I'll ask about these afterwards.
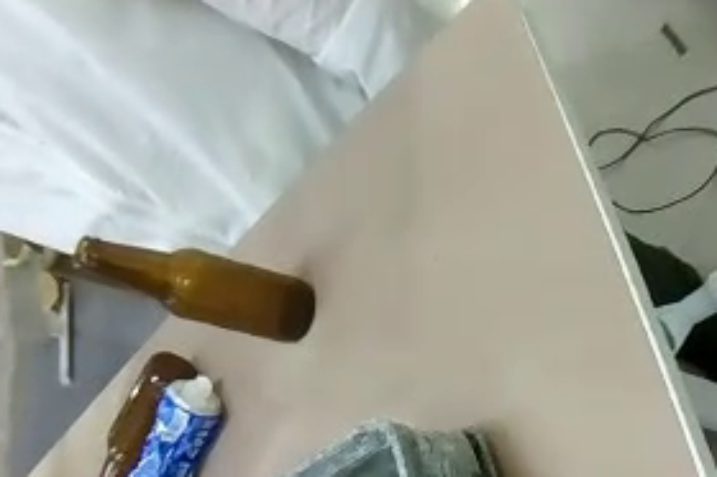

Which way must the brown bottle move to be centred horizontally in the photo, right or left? right
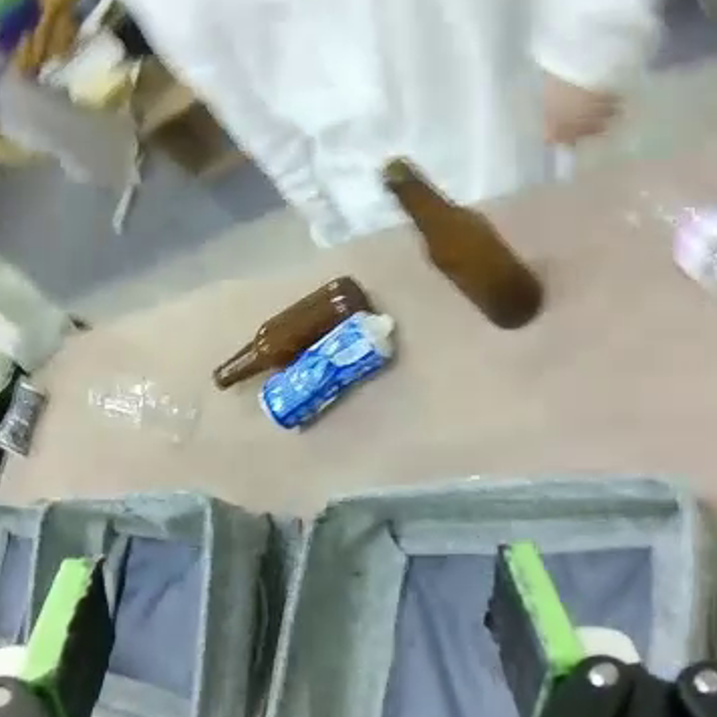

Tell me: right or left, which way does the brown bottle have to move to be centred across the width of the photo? left
